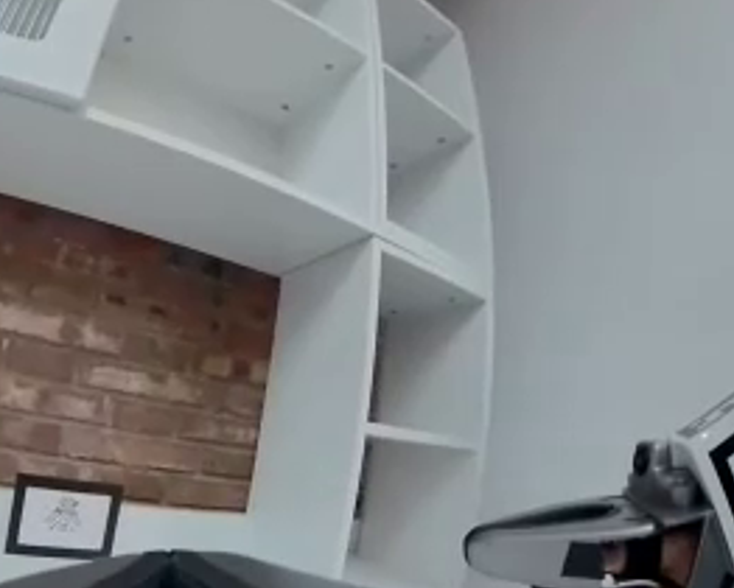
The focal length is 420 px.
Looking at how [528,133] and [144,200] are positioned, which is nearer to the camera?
[144,200]

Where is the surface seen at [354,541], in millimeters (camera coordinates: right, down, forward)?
(6, 485, 786)

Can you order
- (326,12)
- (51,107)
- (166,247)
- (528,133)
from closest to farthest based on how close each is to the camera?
(51,107), (166,247), (326,12), (528,133)

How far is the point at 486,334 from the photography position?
76.7cm

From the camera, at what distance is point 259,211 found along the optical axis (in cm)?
54.8

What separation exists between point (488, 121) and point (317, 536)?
128.4 cm

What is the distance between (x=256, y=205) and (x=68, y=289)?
33.9cm

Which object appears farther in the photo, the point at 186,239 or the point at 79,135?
the point at 186,239

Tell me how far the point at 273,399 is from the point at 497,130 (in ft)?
3.599

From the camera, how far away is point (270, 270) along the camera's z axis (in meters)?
0.746

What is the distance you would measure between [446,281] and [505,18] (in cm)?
120.7

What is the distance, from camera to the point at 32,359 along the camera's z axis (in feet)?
1.601

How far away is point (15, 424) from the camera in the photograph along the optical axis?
0.449 metres

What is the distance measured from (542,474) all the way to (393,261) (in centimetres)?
67.0

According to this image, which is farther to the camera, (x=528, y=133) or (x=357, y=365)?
(x=528, y=133)

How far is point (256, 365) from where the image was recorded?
0.786m

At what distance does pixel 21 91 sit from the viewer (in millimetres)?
296

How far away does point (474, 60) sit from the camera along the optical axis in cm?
148.2

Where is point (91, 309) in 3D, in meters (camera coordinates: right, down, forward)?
(-0.430, 0.016, 0.573)

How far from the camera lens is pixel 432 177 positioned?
96.7 cm

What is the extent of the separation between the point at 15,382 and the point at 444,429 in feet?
2.355

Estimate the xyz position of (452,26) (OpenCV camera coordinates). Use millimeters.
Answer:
(241, -624, 1010)

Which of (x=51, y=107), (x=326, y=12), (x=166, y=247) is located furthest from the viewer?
(x=326, y=12)
